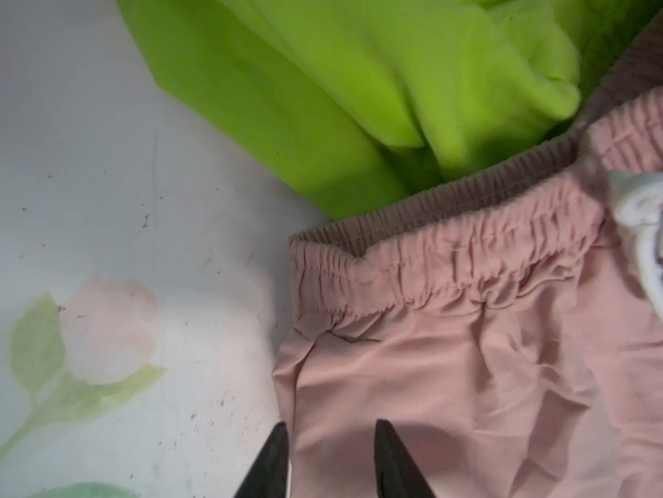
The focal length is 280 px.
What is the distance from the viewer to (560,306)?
113 millimetres

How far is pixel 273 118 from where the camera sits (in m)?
0.119

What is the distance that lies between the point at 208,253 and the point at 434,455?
0.144 meters

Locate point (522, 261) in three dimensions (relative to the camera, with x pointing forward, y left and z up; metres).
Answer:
(0.108, -0.074, -0.005)

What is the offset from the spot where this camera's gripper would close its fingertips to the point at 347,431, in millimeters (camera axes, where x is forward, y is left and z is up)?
(37, -8, -24)

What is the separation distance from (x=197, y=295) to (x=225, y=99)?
8.0 cm

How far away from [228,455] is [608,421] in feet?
0.620

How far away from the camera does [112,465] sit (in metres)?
0.121

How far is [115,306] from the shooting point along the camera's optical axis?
122 millimetres

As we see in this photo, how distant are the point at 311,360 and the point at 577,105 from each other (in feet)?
0.476

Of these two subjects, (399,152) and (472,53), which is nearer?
(472,53)

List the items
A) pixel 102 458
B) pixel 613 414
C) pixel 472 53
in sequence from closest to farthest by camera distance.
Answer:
pixel 472 53, pixel 102 458, pixel 613 414

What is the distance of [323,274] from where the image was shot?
11.9 cm

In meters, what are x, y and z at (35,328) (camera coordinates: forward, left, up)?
(0.115, 0.124, -0.031)

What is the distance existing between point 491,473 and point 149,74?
0.782 feet

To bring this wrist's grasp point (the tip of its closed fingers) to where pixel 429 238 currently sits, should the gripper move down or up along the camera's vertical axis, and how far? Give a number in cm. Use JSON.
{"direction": "up", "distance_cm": 6.0}

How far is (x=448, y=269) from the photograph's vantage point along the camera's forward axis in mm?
110

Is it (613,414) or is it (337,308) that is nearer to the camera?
(337,308)

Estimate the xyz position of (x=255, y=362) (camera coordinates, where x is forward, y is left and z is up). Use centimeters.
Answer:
(13.6, 3.8, -5.3)

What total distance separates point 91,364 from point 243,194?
96 millimetres

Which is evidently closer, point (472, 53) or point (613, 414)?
point (472, 53)

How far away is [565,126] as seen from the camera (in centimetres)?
11.5

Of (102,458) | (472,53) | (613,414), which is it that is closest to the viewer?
(472,53)

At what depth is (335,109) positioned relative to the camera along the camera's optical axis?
119 millimetres

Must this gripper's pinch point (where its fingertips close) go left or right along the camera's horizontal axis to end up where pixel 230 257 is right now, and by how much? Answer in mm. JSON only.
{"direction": "left", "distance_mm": 47}

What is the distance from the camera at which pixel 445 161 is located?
114 millimetres

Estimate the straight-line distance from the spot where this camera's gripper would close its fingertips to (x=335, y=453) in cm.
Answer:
5.1
